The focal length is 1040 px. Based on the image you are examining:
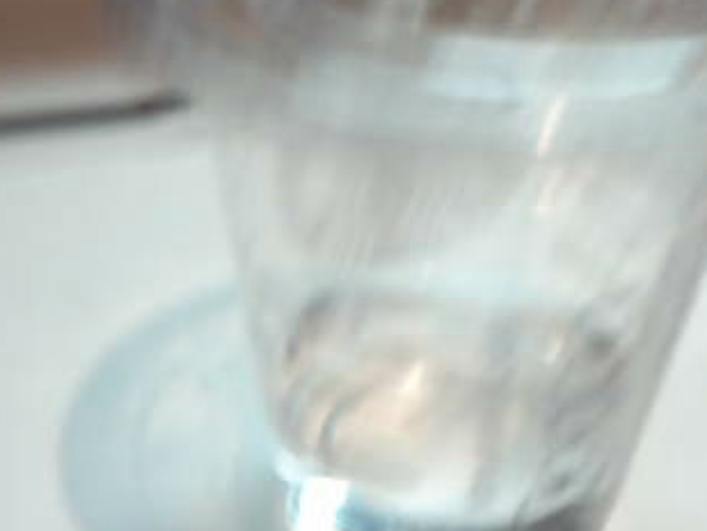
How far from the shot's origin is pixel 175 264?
10.87 inches

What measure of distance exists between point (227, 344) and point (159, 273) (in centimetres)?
3.6

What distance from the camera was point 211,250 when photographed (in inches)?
11.07

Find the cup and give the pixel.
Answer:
(447, 239)

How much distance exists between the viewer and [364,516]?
186 mm

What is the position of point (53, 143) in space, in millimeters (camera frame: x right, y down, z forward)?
(-91, -38, 331)

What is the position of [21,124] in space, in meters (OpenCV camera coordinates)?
(-0.103, -0.044, 0.340)

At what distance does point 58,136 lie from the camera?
334 millimetres

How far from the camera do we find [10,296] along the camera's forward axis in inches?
10.37

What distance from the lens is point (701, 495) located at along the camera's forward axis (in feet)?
0.681

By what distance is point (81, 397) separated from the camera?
233 mm

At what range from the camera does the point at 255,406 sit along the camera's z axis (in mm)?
230
